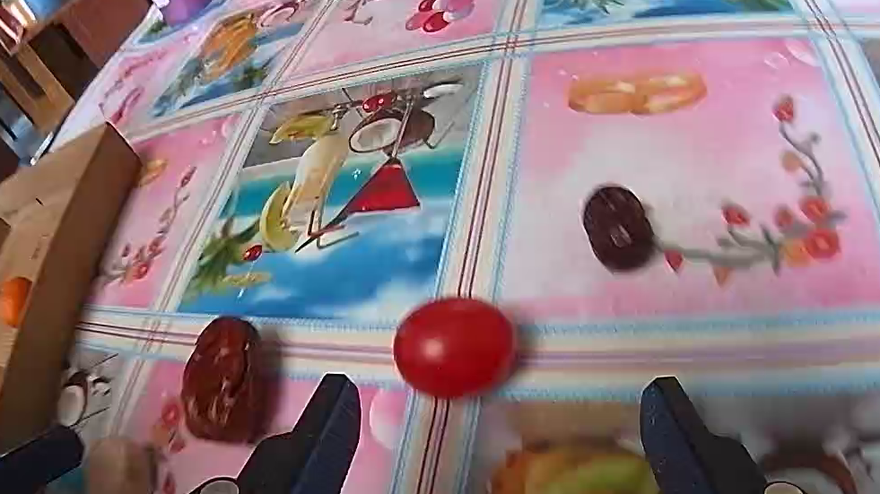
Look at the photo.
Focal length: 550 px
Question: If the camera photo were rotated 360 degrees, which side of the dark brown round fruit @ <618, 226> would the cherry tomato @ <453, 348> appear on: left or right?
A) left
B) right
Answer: A

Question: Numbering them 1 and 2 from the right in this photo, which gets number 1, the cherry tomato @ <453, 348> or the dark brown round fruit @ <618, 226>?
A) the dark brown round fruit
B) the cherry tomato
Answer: A

